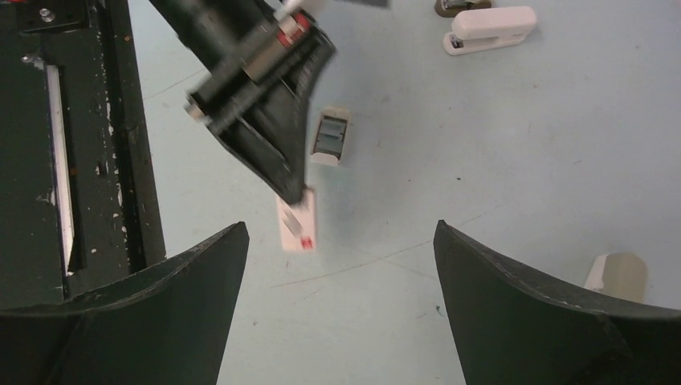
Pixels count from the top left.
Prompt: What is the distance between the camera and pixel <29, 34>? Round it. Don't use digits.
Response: thirty-nine centimetres

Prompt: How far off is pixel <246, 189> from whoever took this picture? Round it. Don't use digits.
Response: thirty-seven centimetres

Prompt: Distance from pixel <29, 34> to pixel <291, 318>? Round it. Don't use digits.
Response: forty-three centimetres

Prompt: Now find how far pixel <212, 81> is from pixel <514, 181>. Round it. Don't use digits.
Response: thirty-three centimetres

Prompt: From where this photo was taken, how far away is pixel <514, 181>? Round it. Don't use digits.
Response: thirty-nine centimetres

